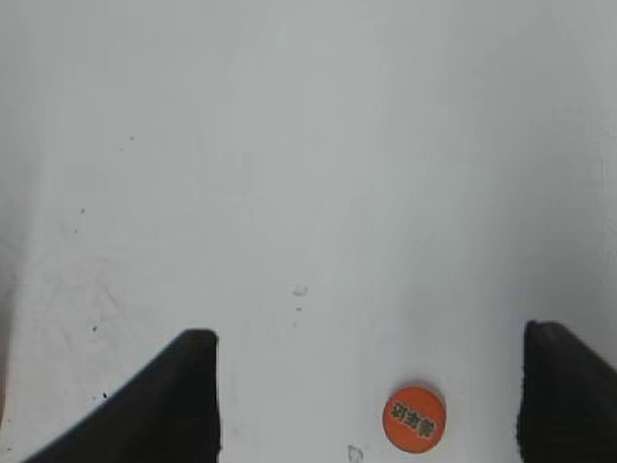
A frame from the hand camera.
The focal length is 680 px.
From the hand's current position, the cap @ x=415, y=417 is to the right.
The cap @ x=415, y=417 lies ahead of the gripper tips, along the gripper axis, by 14.3 cm.
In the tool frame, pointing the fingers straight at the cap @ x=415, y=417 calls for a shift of 2.2 cm right and 12.7 cm down.
